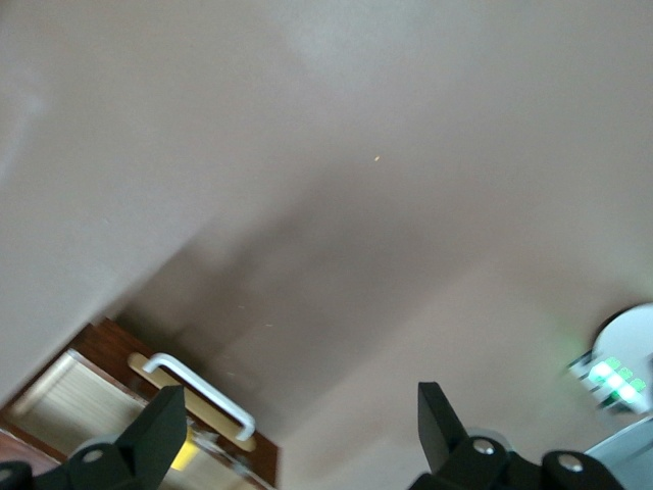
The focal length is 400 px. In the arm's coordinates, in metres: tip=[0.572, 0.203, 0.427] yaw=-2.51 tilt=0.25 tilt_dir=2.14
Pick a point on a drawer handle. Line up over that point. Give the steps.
Drawer handle: at (206, 390)
Where the gripper would land: (323, 180)
Error right in the image ~ -0.152 m
Error up in the image ~ -0.242 m
Image right, in the arm's axes = (cos(yaw), sin(yaw)) = (cos(-2.51), sin(-2.51)) = (-0.807, -0.590)
Image up, in the arm's axes = (-sin(yaw), cos(yaw)) = (0.590, -0.807)
Move = error right * image right + error up * image up = -0.152 * (-0.807, -0.590) + (-0.242) * (0.590, -0.807) = (-0.020, 0.285) m
New position = tip + move = (0.572, 0.203) + (-0.020, 0.285) = (0.552, 0.488) m
Length of the move = sqrt((-0.020)**2 + 0.285**2) = 0.286 m
Lined up to begin with (within 0.02 m)? 0.286 >= 0.02, so no
